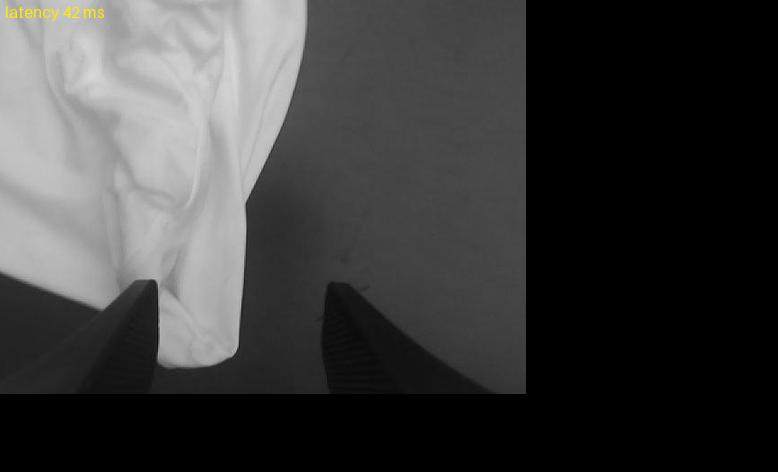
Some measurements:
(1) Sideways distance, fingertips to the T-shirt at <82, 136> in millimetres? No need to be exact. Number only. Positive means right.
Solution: -96
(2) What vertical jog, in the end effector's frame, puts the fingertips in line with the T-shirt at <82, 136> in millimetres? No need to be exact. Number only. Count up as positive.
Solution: +10
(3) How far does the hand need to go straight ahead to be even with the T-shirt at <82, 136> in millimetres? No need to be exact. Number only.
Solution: 168
